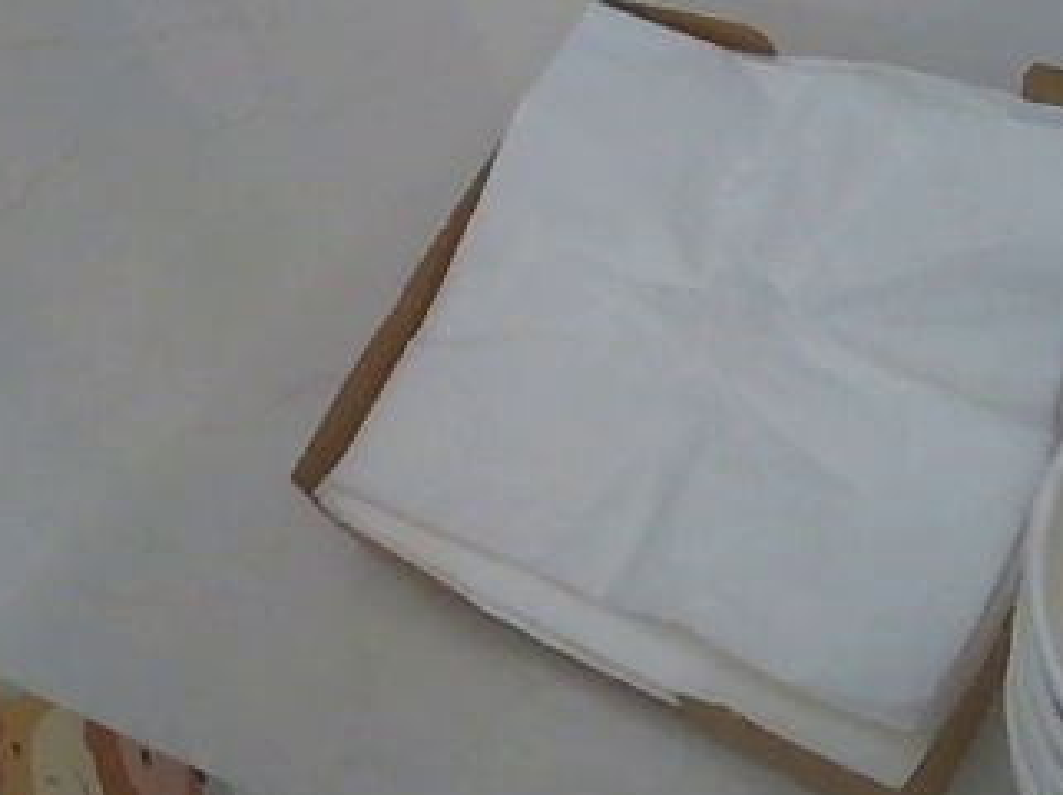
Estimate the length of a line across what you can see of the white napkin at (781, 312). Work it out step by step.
Physical size ≈ 21.0 cm
Endpoints: (600, 661), (906, 73)
Size in the image = √((906 - 600)² + (661 - 73)²) = 663 px
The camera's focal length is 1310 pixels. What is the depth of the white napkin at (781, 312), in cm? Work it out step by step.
Distance from the camera = focal length × physical size / size in the image = 1310 × 21.0 / 663 = 41.5 cm
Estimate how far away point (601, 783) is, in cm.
39.3
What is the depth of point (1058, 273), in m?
0.36
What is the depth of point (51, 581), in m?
0.51
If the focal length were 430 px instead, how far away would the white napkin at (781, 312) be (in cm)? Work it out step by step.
Distance from the camera = focal length × physical size / size in the image = 430 × 21.0 / 663 = 13.6 cm
